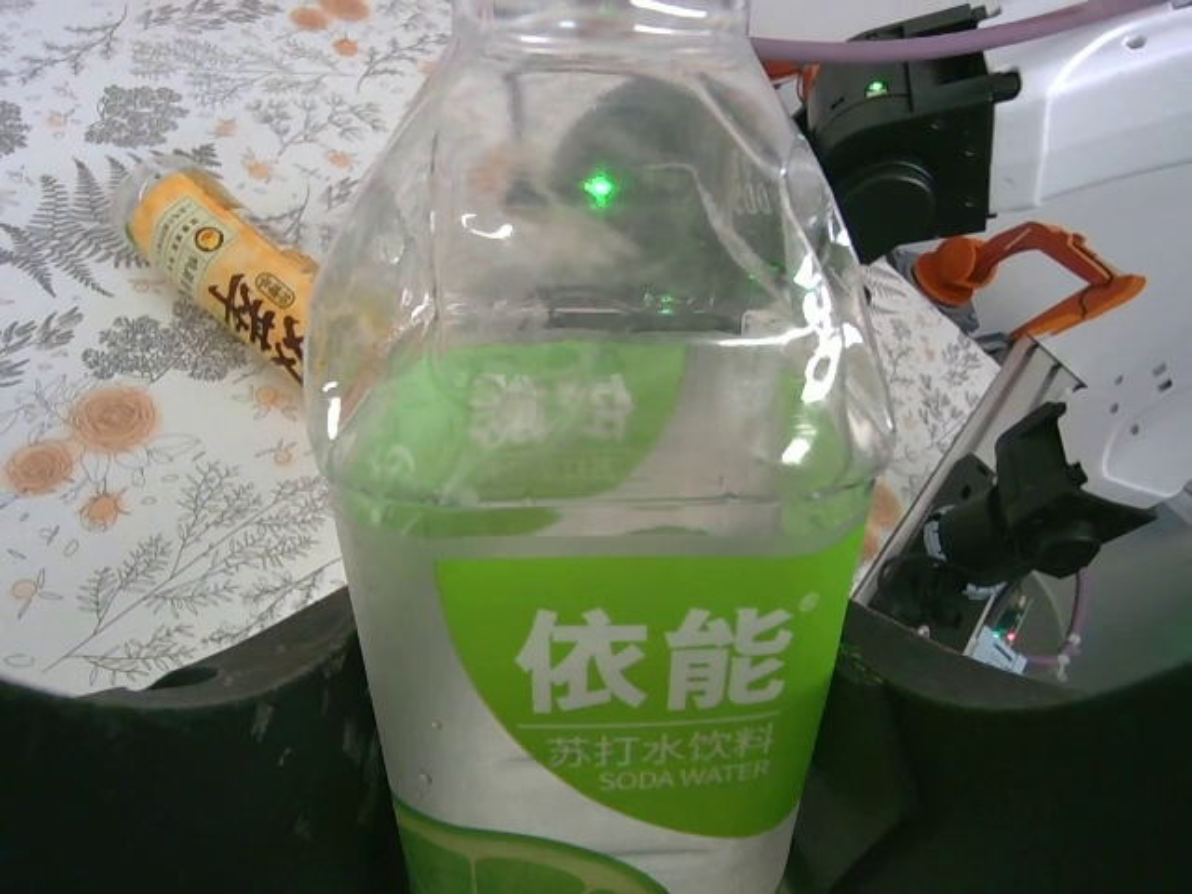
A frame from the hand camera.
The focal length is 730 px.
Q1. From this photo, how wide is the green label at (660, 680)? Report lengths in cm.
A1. 3.6 cm

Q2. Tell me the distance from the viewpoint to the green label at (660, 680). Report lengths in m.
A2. 0.070 m

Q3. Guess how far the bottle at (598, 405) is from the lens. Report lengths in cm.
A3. 6.7 cm

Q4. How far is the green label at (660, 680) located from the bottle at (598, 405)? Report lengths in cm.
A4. 2.7 cm

